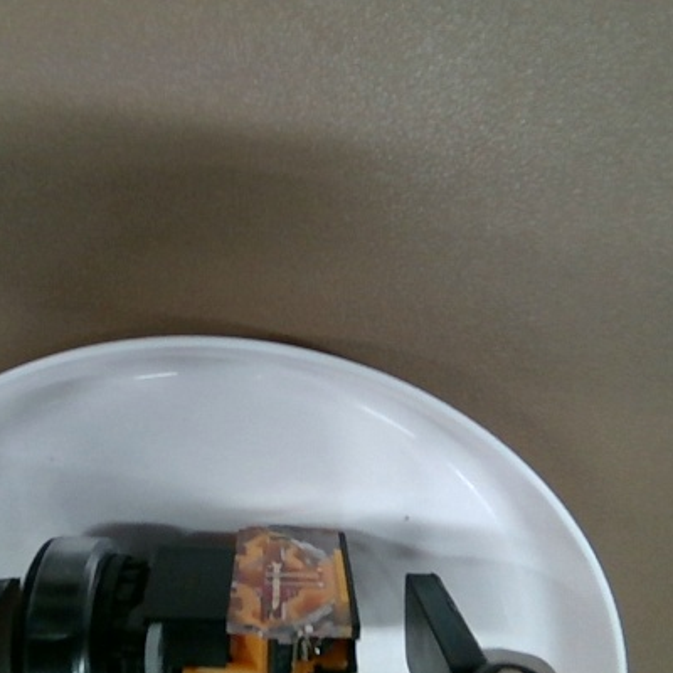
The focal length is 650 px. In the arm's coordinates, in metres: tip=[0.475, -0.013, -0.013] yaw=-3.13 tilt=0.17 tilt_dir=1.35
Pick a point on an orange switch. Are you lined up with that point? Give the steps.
Orange switch: pixel (253, 620)
Spot straight below the gripper: (213, 587)
Gap right in the image: about 0.012 m
Gap up in the image: about 0.023 m (measured parallel to the ground, though from here the point appears below the landing spot)
Image right, in the arm's axes = (cos(yaw), sin(yaw)) = (cos(-3.13), sin(-3.13)) = (-1.000, -0.012)
Image up, in the arm's axes = (-sin(yaw), cos(yaw)) = (0.012, -1.000)
Move = gap right * image right + gap up * image up = 0.012 * (-1.000, -0.012) + 0.023 * (0.012, -1.000) = (-0.012, -0.023) m
Target = tip + move = (0.475, -0.013) + (-0.012, -0.023) = (0.463, -0.036) m
Length of the move = sqrt((-0.012)^2 + (-0.023)^2) = 0.026 m
Lined up (within 0.02 m)? 0.026 >= 0.02, so no
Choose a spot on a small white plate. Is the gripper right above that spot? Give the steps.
Small white plate: pixel (219, 433)
Spot straight below the gripper: (213, 587)
Gap right in the image: about 0.004 m
Gap up in the image: about 0.047 m
Image right, in the arm's axes = (cos(yaw), sin(yaw)) = (cos(-3.13), sin(-3.13)) = (-1.000, -0.012)
Image up, in the arm's axes = (-sin(yaw), cos(yaw)) = (0.012, -1.000)
Move = gap right * image right + gap up * image up = 0.004 * (-1.000, -0.012) + 0.047 * (0.012, -1.000) = (-0.003, -0.047) m
Target = tip + move = (0.475, -0.013) + (-0.003, -0.047) = (0.472, -0.060) m
Length of the move = sqrt((-0.003)^2 + (-0.047)^2) = 0.047 m
Lined up (within 0.02 m)? 0.047 >= 0.02, so no
